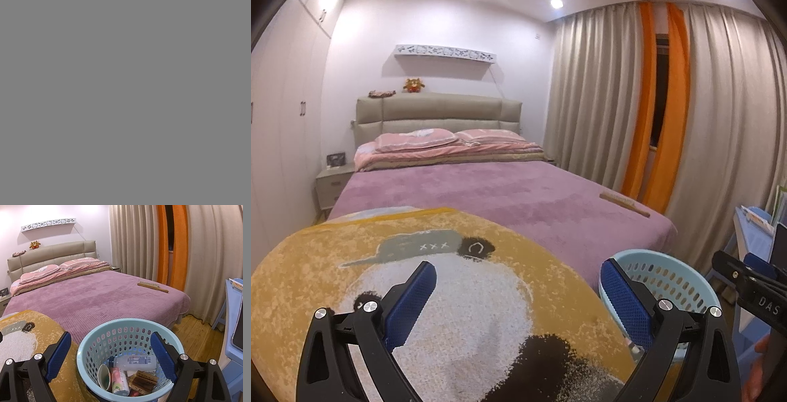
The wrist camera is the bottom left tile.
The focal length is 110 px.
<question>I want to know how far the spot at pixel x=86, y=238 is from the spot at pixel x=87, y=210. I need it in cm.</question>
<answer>76.7 centimeters</answer>
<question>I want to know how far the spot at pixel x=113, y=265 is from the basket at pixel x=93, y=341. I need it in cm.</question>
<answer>271.3 centimeters</answer>
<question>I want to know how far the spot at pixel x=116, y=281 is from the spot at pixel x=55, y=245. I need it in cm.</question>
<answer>156.9 centimeters</answer>
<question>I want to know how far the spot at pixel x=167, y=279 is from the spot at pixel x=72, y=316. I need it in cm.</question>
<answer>164.2 centimeters</answer>
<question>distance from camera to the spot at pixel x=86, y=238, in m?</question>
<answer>2.215 meters</answer>
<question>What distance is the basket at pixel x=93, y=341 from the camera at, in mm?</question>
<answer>315 millimeters</answer>
